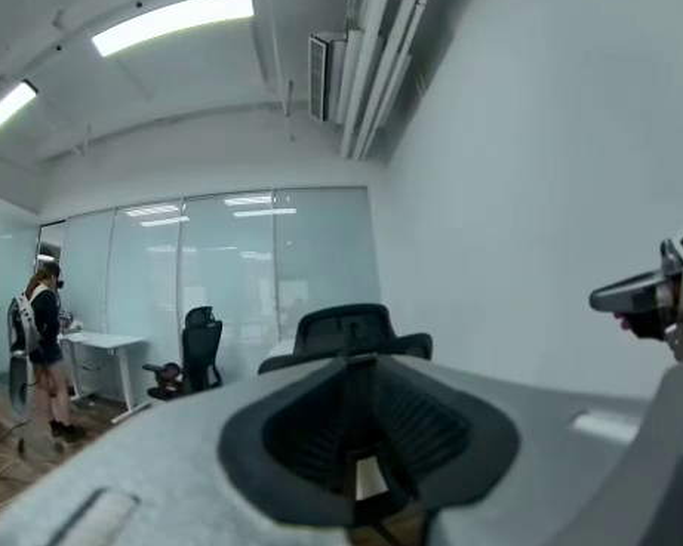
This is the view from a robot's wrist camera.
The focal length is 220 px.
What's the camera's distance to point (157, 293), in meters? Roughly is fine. 2.0 m from the camera.
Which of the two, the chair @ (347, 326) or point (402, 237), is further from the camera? That's point (402, 237).
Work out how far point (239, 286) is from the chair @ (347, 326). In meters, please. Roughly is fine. Somewhere around 1.8 m.
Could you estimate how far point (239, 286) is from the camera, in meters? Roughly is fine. Somewhere near 2.1 m.
